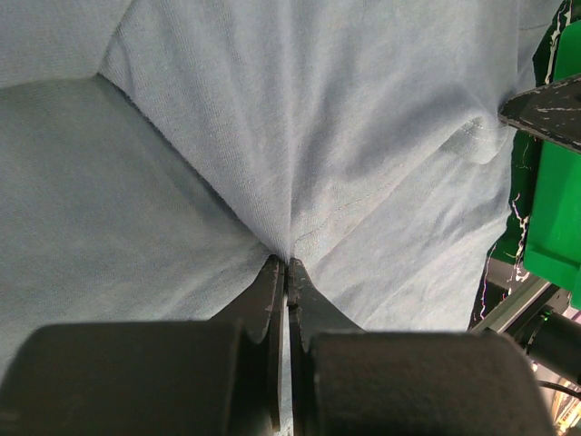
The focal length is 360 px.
> is the camera less than 6.1 centimetres away from the spot at <88, 67>
No
> Give me the depth of the blue-grey cloth at <318, 109>. Roughly is fine. Tell me briefly.
15 centimetres from the camera.
> Please determine how far apart the blue-grey cloth at <318, 109> and the spot at <44, 207> are. Roughly is fine. Tell me briefly.
It's about 11 centimetres.
> Okay, the spot at <473, 356> versus the spot at <44, 207>: which one's closer to the camera? Tell me briefly.
The spot at <473, 356> is in front.
